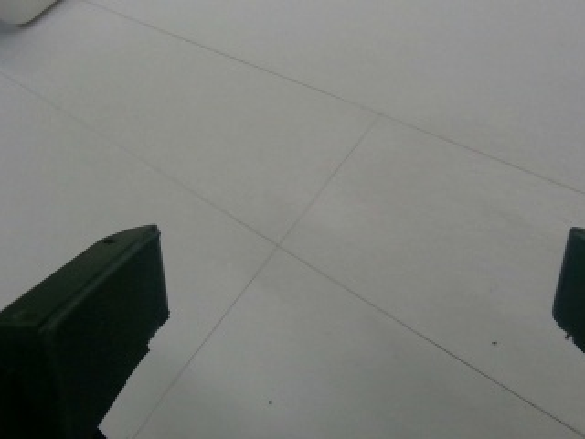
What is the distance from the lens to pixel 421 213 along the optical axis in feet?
0.607

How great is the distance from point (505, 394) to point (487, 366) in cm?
1.1

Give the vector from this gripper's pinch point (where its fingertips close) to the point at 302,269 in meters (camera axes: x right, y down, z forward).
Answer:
(-0.012, 0.017, 0.076)

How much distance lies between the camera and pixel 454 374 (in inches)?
5.93

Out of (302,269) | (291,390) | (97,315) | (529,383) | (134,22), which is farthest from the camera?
(134,22)

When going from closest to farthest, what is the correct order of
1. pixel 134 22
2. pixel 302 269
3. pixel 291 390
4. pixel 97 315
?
pixel 97 315 < pixel 291 390 < pixel 302 269 < pixel 134 22

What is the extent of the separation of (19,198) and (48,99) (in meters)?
0.085

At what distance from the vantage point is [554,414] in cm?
13.6

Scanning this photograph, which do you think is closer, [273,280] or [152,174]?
[273,280]

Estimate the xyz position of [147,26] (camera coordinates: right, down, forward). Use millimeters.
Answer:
(-112, -149, 314)

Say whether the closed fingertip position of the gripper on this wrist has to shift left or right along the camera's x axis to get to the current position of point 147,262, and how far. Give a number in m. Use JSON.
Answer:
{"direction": "left", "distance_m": 0.047}

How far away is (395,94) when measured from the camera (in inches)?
8.73

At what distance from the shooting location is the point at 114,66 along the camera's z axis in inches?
11.82

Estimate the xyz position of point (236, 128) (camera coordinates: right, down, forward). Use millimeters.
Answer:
(-33, -54, 240)

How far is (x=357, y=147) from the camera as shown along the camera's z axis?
8.34 inches

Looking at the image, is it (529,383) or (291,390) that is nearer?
(529,383)

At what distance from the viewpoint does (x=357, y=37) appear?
25.1 cm

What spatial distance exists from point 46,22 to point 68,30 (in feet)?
0.102

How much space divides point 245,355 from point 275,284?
0.034 m

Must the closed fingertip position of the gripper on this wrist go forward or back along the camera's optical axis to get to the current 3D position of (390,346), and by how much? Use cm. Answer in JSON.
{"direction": "forward", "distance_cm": 5.0}

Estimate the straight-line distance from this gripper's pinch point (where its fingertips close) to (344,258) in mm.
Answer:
75

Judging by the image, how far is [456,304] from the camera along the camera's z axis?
16.2 cm

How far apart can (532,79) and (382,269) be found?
0.437 ft

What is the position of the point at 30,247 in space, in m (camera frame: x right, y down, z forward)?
(-0.150, 0.016, 0.238)

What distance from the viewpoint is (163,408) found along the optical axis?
0.175 metres

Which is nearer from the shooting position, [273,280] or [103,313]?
[103,313]
